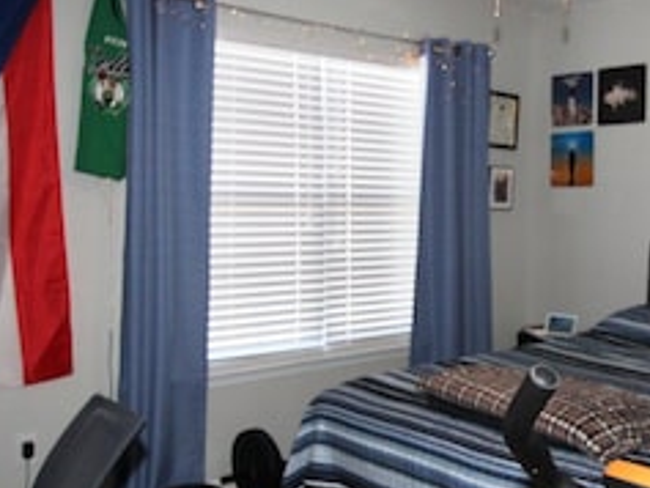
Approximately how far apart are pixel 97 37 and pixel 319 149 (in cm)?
114

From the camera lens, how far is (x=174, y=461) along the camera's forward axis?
3745 mm

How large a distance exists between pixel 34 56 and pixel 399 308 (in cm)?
216

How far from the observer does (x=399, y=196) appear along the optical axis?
14.6 feet

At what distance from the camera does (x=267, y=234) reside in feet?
13.3

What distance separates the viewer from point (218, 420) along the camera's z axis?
3953mm

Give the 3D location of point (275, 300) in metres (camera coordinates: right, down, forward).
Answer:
(-0.21, 0.28, 4.10)

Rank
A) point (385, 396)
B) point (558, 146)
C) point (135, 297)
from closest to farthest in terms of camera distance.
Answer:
point (385, 396), point (135, 297), point (558, 146)

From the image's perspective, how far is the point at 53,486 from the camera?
6.55 ft

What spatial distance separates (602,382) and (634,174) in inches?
73.5

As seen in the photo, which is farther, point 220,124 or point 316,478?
point 220,124

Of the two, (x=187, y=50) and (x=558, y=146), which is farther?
(x=558, y=146)

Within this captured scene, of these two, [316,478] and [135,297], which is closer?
[316,478]

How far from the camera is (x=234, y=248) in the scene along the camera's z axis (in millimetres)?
3950

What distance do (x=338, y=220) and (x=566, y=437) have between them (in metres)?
2.27

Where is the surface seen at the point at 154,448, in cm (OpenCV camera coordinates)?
(-71, 90, 369)

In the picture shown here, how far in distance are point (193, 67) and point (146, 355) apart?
49.7 inches

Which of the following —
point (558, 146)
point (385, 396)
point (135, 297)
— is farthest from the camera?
point (558, 146)

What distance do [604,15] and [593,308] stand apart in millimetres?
1733

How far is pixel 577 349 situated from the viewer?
138 inches

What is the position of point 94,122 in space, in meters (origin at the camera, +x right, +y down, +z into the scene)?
(-0.90, -0.49, 3.56)

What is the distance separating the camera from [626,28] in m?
4.40

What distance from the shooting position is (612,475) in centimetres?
80
